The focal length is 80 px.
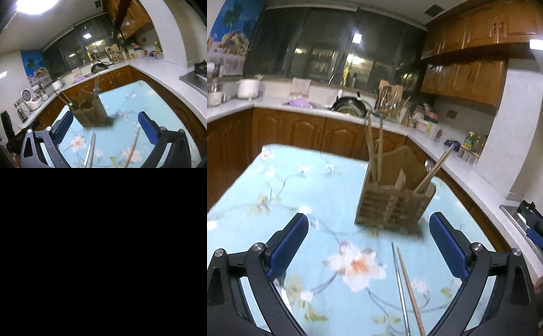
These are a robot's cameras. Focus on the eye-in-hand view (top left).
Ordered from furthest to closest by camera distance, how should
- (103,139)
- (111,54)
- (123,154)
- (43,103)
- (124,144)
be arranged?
(111,54) > (43,103) > (103,139) > (124,144) > (123,154)

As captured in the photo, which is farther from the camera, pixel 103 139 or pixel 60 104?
pixel 60 104

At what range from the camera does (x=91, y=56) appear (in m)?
1.72

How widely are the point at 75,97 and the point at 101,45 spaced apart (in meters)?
1.34

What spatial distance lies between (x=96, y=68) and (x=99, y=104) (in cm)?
115.0

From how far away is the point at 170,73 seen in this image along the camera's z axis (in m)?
0.40

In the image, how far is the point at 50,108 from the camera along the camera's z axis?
1092 mm

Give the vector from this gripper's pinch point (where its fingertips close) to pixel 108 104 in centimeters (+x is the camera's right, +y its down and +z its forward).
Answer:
(1.8, 6.4, 36.1)

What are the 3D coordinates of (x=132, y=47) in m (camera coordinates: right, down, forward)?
(0.630, -0.968, 1.594)

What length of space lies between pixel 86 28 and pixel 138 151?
2.33 meters

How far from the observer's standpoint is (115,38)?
165.8cm

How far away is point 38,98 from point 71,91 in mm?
698

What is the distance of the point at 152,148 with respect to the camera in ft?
0.53

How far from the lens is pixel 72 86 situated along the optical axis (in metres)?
1.45

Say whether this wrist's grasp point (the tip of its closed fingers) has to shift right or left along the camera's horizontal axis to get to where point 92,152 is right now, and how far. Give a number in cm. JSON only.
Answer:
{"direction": "left", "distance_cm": 4.9}

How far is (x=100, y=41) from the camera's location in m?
1.72

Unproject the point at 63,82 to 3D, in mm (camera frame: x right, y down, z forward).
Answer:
(-1153, -187, 2005)

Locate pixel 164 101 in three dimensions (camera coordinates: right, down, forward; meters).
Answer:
(0.289, 0.064, 0.306)

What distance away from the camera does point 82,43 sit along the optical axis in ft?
5.77

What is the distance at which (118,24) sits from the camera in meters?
1.37

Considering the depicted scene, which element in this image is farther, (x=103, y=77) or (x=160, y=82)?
(x=103, y=77)

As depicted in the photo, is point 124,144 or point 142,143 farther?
point 124,144

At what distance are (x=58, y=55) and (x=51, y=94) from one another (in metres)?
1.17

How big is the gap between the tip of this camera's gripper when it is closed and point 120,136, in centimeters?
20.4

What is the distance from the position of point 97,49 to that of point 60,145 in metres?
1.97

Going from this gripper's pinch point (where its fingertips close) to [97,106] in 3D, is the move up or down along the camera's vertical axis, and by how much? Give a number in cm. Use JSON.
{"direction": "down", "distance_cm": 3.5}

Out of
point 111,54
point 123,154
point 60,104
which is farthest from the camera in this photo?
point 111,54
